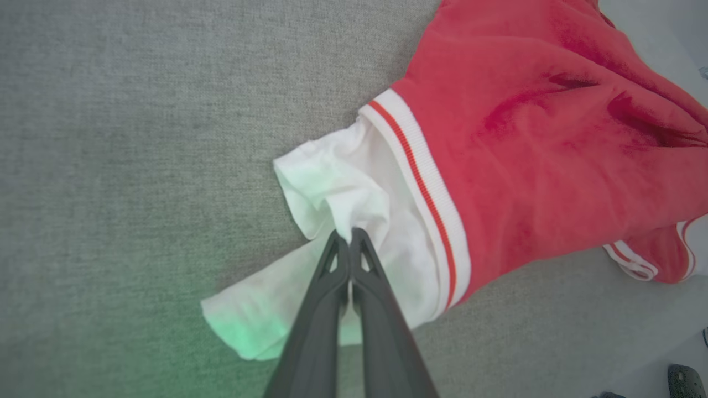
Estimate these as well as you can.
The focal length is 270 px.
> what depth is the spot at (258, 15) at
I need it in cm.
12.4 cm
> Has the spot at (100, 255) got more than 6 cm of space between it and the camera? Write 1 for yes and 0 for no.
1
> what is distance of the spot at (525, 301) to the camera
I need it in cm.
13.9 cm
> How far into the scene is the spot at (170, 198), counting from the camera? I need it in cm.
9.8 cm
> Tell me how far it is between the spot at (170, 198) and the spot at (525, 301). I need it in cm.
17.2 cm
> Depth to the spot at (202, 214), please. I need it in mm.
100 mm
